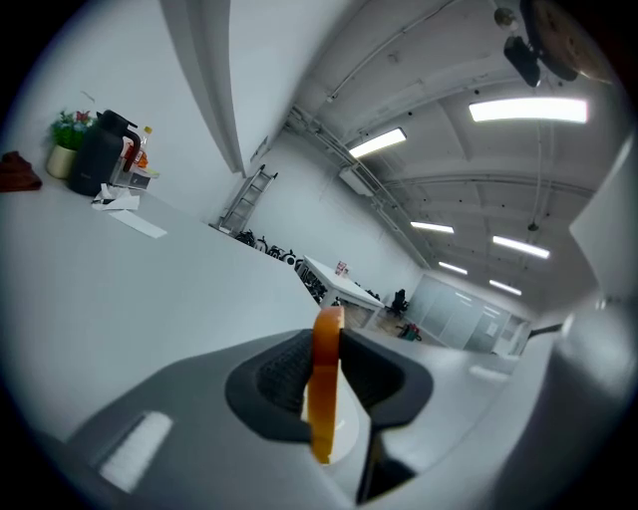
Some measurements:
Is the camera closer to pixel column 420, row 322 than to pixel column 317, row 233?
no
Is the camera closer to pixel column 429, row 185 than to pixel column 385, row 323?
yes
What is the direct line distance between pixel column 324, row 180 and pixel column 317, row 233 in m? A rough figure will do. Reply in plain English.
Between pixel column 324, row 180 and pixel column 317, row 233, the distance is 1.4 metres.
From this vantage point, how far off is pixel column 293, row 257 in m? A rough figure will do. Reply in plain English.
The distance from the camera to pixel column 293, row 257 comes out to 3.2 metres.
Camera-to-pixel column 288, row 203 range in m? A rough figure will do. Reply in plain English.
The z-distance from the camera to pixel column 288, row 203 is 3.4 metres.
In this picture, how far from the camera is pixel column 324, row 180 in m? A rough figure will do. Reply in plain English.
The depth of pixel column 324, row 180 is 3.6 metres.
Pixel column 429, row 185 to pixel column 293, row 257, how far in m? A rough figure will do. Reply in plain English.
The estimated distance from pixel column 293, row 257 to pixel column 429, row 185 is 3.5 metres.
